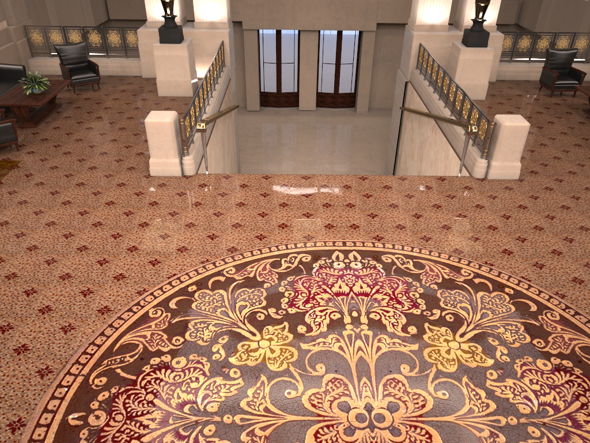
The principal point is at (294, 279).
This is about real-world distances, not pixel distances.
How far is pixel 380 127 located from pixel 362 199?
37.9 feet

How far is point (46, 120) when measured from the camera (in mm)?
9062

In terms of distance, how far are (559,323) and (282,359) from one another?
105 inches

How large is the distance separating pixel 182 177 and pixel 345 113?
1264 centimetres

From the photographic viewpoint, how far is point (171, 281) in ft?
17.4

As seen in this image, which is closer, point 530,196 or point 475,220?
point 475,220

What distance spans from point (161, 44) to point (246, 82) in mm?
8515

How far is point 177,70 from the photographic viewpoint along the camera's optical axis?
9.98 m

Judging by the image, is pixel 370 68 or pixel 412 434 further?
pixel 370 68

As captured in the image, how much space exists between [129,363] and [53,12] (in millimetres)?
12408

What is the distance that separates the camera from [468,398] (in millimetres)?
4100

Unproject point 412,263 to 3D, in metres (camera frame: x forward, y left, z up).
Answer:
(5.62, -1.30, 0.18)

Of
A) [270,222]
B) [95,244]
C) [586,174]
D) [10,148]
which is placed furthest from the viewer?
[10,148]

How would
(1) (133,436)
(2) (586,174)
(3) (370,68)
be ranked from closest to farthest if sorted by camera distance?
(1) (133,436), (2) (586,174), (3) (370,68)

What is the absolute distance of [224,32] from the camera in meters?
10.8

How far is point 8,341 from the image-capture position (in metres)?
4.55

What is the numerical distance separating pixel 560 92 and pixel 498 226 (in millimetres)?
6488

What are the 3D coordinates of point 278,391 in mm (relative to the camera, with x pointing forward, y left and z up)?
(4128, 138, -911)

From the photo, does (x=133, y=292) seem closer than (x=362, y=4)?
Yes

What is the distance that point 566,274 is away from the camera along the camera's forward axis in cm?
547

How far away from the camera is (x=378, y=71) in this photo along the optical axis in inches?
719

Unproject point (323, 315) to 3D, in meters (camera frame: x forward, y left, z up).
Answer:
(4.89, -0.27, -0.35)

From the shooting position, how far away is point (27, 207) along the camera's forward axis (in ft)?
21.4
